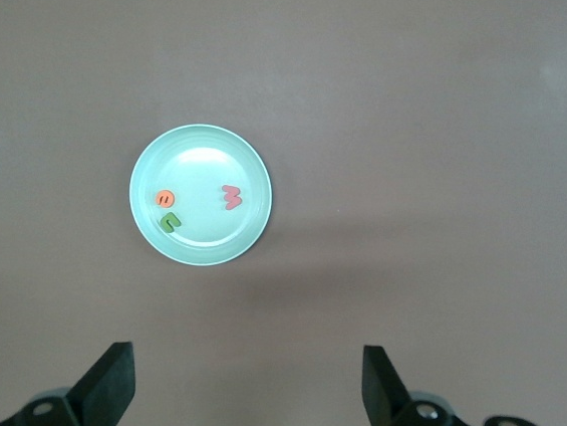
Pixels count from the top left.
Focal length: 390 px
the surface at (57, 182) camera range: 21.9 in.
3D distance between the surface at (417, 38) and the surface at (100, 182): 19.4 in.
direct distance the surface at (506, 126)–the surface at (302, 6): 13.1 in.
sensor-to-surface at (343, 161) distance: 21.9 in.
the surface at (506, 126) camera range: 21.7 in.
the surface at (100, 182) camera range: 22.0 in.
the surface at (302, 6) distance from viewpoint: 20.7 in.
